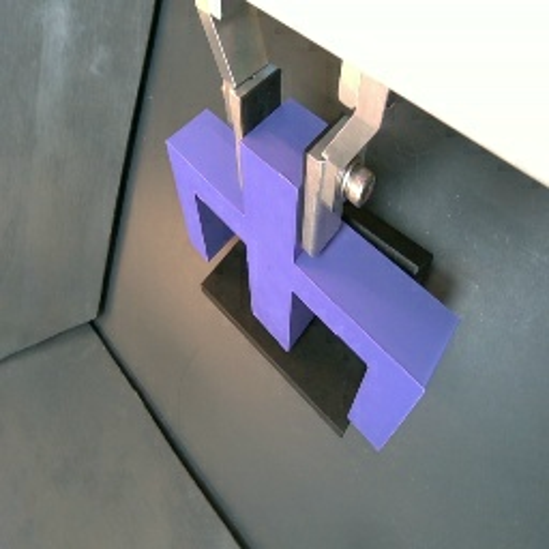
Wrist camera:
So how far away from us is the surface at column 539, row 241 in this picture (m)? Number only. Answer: 0.161
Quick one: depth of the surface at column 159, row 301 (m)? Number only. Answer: 0.321
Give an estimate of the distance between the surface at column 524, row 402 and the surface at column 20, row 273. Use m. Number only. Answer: 0.426
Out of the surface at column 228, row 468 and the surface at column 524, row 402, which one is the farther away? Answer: surface at column 228, row 468
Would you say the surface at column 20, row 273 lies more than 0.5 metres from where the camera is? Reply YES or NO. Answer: NO.
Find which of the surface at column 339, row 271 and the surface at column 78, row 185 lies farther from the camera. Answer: surface at column 78, row 185
